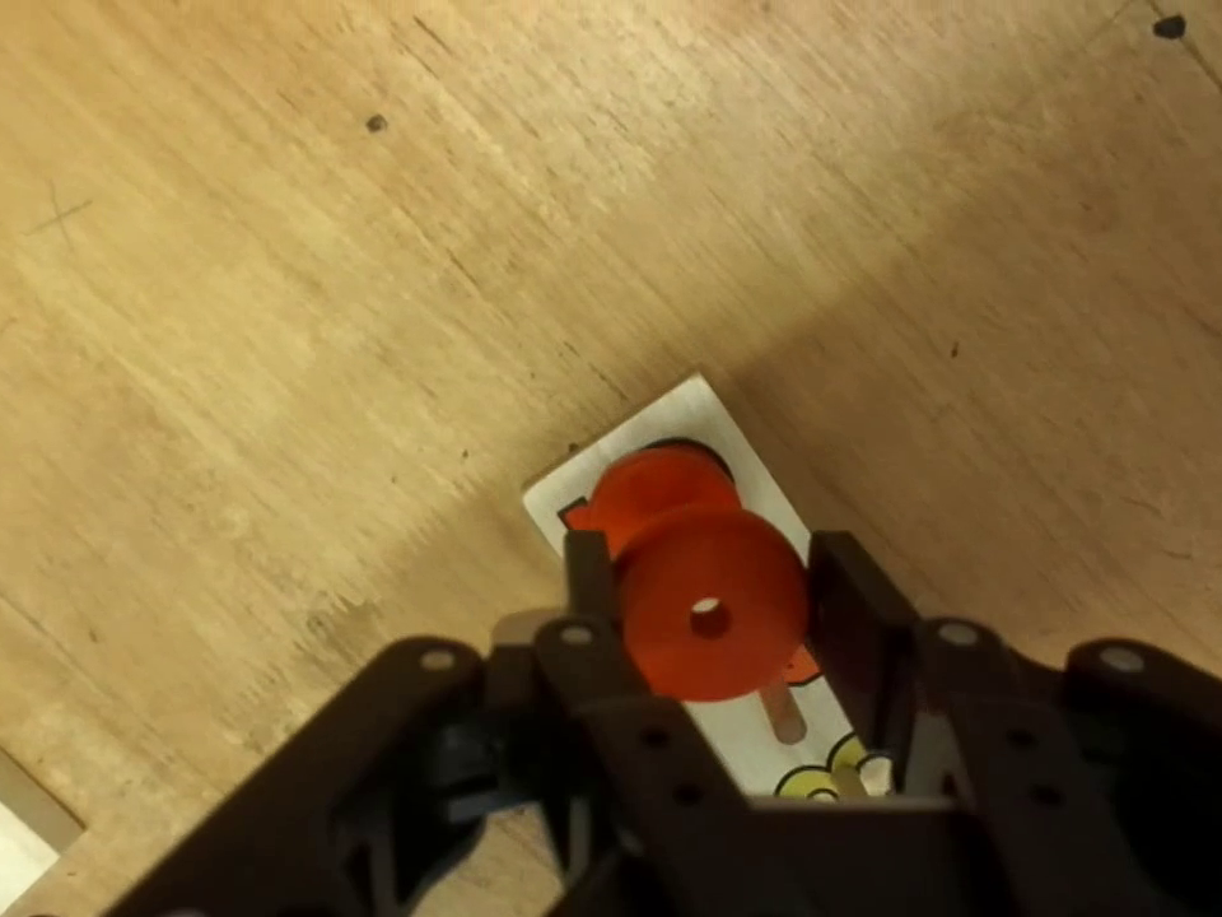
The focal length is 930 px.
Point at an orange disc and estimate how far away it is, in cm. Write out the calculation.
Position in the image: (712, 571)
Edges: (700, 505), (727, 698)
Size in pixels = √((727 − 700)² + (698 − 505)²) = 195 px
Actual size ≈ 3.4 cm
Depth = focal length × actual size ÷ size in pixels = 930 × 3.4 ÷ 195 = 16.2 cm
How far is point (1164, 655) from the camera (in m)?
0.120
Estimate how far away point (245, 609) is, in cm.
25.3
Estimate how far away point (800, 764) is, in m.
0.249
